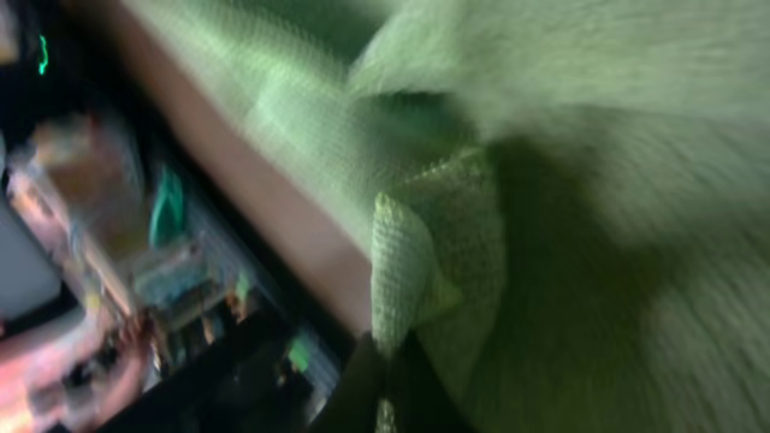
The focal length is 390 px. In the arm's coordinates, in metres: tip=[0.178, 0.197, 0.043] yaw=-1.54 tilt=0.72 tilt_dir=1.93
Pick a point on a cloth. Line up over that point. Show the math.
Cloth: pixel (566, 241)
Spot straight below the gripper: (468, 264)
Error right in the image: about 0.021 m
Error up in the image: about 0.008 m
Image right, in the arm's axes = (cos(yaw), sin(yaw)) = (cos(-1.54), sin(-1.54)) = (0.031, -1.000)
Image up, in the arm's axes = (-sin(yaw), cos(yaw)) = (1.000, 0.031)
Move = error right * image right + error up * image up = 0.021 * (0.031, -1.000) + 0.008 * (1.000, 0.031) = (0.009, -0.021) m
Goal = tip + move = (0.178, 0.197) + (0.009, -0.021) = (0.187, 0.176) m
Distance to move = sqrt(0.009^2 + (-0.021)^2) = 0.023 m
Lined up to begin with (within 0.02 m)? 0.023 >= 0.02, so no
